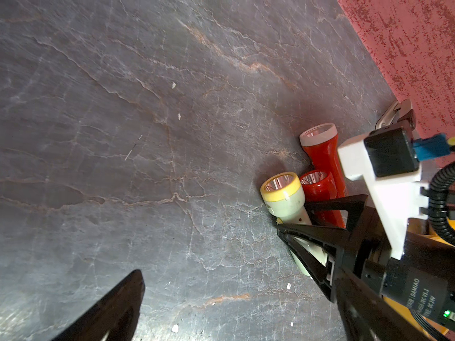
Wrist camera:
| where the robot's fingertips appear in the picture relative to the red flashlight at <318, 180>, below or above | below |
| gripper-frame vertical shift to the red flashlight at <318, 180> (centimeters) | 3.7 down |
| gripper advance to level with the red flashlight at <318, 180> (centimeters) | 15.4 |
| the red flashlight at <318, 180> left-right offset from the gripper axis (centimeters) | 10.3 to the right |
